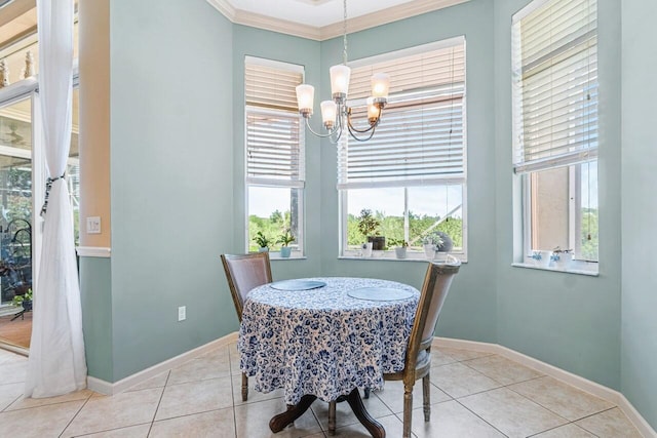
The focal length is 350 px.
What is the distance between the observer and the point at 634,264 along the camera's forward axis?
1.95 meters

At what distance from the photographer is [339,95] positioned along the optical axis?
2104 mm

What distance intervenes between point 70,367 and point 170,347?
0.64m

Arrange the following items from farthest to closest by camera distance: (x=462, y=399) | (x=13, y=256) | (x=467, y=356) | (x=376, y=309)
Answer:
(x=13, y=256) > (x=467, y=356) > (x=462, y=399) > (x=376, y=309)

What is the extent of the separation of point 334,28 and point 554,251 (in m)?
2.96

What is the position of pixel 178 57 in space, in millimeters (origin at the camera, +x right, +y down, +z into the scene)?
(-1239, -1328, 2857)

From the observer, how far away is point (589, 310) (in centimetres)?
232

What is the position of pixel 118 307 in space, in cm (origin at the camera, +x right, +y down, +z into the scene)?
(-143, 60, 237)

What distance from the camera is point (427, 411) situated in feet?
6.55

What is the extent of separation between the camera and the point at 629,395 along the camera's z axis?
2039mm

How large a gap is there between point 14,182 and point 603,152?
200 inches

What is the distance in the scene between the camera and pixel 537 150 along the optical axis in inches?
109

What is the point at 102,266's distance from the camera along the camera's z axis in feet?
7.75

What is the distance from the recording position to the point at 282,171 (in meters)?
3.68

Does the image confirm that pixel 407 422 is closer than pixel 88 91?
Yes

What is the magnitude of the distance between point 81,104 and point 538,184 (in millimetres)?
3532

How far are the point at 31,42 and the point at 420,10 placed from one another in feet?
12.3

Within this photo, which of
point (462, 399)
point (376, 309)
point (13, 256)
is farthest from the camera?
point (13, 256)

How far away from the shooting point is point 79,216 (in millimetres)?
2500

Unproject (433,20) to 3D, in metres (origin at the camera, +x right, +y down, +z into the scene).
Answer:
(0.99, -1.87, 3.26)

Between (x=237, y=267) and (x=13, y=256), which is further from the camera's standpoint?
(x=13, y=256)

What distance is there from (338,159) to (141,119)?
1.86m

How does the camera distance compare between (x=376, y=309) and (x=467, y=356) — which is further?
(x=467, y=356)
